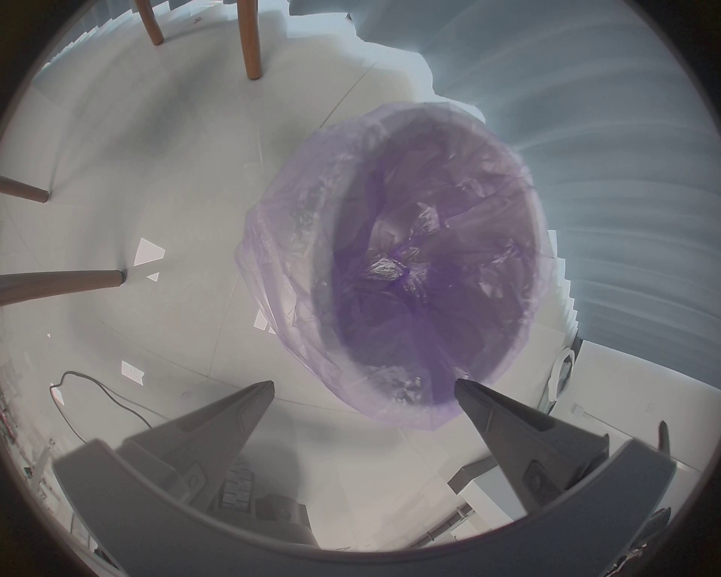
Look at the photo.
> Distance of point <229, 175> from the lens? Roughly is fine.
Around 0.24 m.
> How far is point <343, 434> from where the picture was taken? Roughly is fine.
Around 0.39 m.
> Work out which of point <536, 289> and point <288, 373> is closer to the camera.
Point <536, 289>.
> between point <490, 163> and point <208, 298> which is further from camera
Point <208, 298>.
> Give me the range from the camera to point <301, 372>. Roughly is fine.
Around 0.33 m.
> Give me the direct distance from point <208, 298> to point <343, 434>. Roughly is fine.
Around 0.40 m.
